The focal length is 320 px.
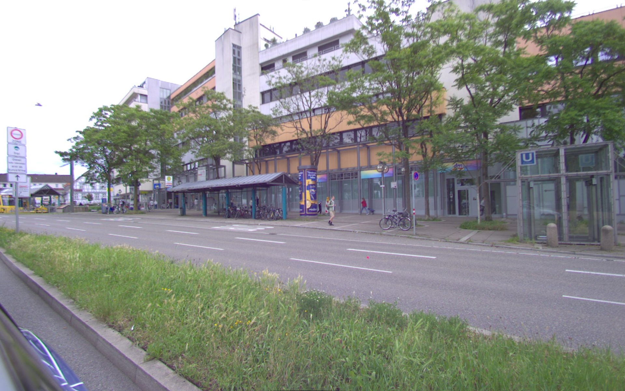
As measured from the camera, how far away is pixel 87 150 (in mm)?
36332

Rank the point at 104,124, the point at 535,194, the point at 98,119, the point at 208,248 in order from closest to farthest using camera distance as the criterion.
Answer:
the point at 208,248 < the point at 535,194 < the point at 98,119 < the point at 104,124

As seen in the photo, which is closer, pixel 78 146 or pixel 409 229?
pixel 409 229

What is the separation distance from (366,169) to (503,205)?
11038 millimetres

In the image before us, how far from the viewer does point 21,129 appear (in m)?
12.2

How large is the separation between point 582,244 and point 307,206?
55.1 feet

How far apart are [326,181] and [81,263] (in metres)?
26.6

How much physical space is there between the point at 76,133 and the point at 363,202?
34.6m

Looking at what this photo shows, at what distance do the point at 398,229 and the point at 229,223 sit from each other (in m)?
13.6

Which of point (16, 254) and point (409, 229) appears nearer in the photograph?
point (16, 254)

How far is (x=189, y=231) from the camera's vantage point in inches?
747

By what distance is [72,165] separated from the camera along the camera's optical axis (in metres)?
46.0

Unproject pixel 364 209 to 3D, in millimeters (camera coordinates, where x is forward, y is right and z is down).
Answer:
(30154, 5308, 1341)

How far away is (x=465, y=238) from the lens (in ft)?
45.7

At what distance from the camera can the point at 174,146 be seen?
41.4m

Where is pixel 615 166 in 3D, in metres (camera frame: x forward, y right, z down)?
(10.90, 10.33, -0.89)

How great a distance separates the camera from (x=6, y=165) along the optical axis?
38.6ft

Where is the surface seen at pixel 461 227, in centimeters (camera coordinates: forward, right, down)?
(1806, 858, 180)

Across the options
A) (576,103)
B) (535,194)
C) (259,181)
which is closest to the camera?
(535,194)

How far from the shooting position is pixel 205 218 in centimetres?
3043

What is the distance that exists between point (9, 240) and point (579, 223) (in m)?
23.2

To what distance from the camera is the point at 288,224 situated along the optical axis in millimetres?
22418

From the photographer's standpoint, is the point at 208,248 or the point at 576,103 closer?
the point at 208,248
